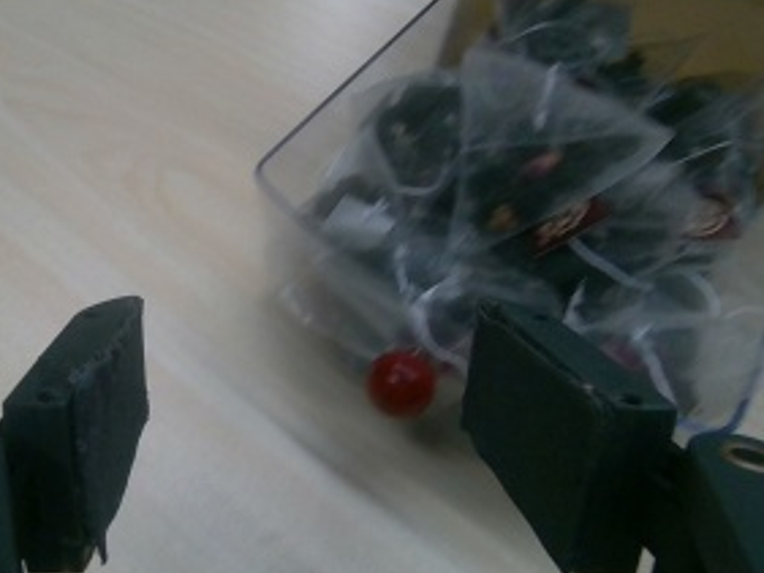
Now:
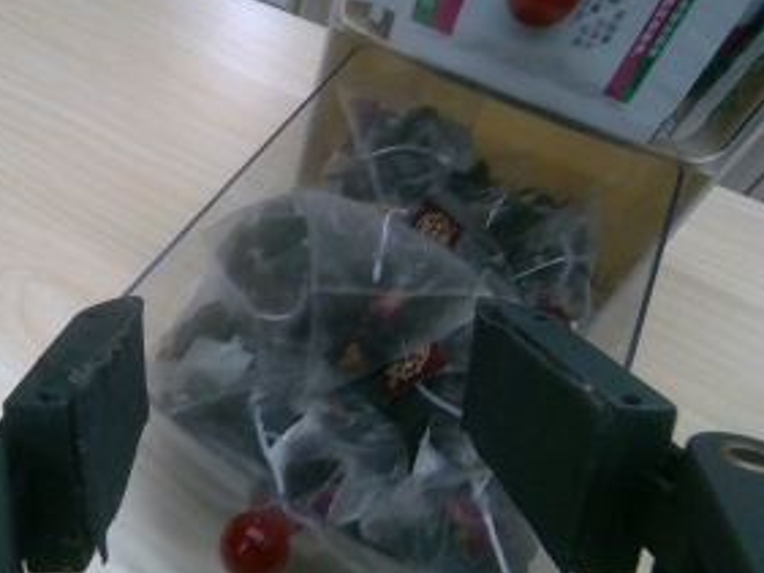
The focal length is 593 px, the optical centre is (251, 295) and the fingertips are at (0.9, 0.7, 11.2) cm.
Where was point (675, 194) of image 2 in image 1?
out of view
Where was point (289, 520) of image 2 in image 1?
[436, 359]
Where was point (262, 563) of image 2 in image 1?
[411, 395]
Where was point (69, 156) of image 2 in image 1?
[196, 63]
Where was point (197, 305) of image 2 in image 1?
[337, 177]
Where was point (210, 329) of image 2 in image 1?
[355, 193]
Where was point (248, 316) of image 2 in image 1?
[389, 190]
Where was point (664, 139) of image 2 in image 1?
out of view
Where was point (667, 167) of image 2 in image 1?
out of view
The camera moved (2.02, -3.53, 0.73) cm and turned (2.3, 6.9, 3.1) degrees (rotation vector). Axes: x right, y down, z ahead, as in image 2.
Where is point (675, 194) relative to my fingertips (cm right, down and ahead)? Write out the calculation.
Same point in image 1: out of view, so can't triangulate
Depth by eye ≈ 17.5 cm
Right of the camera = (x − centre x) × depth ÷ focal length = (675 − 251) × 17.5 ÷ 593 = 12.5 cm
Down from the camera = (y − centre y) × depth ÷ focal length = (194 − 295) × 17.5 ÷ 593 = -3.0 cm
From the fingertips = (right, down, depth) − fingertips = (12.5, -3.0, 17.5) − (0.9, 0.7, 11.2) = (11.6, -3.7, 6.3) cm
Would the fingertips close on that exact spot? no
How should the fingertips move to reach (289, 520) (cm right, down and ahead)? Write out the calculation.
Same point in image 1: (436, 359)
Lens distortion: small
With the camera's turn undone = (436, 359) rotated by (-2.3, -6.9, -3.1) degrees = (365, 373)
Parallax in y = 373 − 520 = -147 px
Pixels from centre = 373 − 295 = 78 px
Depth = (focal length × move down − pixels from centre × move ahead) ÷ parallax = (593 × (-3.53) − 78 × 0.73) ÷ (-147) = (-2093.29 − 56.94) ÷ (-147) = -2150.23 ÷ (-147) = 14.6 cm
Right of the camera = (x − centre x) × depth ÷ focal length = (289 − 251) × 14.6 ÷ 593 = 0.9 cm
Down from the camera = (y − centre y) × depth ÷ focal length = (520 − 295) × 14.6 ÷ 593 = 5.5 cm
From the fingertips = (right, down, depth) − fingertips = (0.9, 5.5, 14.6) − (0.9, 0.7, 11.2) = (0.0, 4.8, 3.4) cm
Would the fingertips close on that exact spot? no
